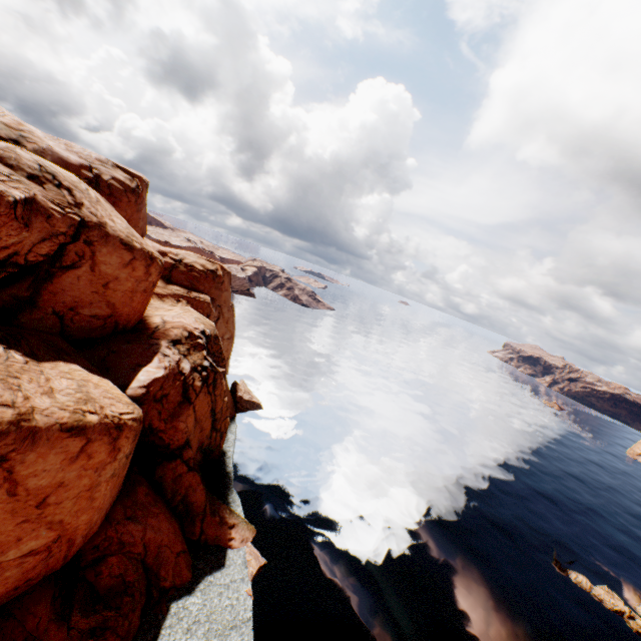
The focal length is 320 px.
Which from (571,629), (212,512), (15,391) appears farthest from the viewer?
(571,629)

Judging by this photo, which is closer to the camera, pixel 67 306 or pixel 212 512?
pixel 67 306

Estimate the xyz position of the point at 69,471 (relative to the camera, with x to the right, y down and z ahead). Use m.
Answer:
(-13.61, 8.18, 17.39)

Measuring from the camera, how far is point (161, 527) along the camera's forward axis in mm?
23250

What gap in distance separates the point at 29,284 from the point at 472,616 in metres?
47.2

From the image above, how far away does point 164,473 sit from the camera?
26609mm

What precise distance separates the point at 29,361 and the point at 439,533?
1759 inches

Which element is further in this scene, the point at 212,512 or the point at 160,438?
the point at 212,512

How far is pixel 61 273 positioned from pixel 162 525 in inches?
785

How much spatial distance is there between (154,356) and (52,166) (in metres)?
16.1

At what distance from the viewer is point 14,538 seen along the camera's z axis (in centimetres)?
1592

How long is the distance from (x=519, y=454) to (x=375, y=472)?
146 ft

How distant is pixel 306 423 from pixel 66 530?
124ft

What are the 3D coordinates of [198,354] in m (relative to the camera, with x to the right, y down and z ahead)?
(-11.86, 3.27, 31.23)

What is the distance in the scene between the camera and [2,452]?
14727 millimetres

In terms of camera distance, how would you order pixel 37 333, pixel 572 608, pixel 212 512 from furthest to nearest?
pixel 572 608
pixel 212 512
pixel 37 333

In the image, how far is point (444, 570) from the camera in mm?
34438

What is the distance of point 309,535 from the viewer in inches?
1294

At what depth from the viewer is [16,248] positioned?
20016 millimetres

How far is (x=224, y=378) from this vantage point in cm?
3756

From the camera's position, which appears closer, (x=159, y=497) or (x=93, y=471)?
(x=93, y=471)

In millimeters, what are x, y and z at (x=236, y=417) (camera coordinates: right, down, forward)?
(-12541, 14494, 48062)

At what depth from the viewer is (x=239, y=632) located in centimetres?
2289
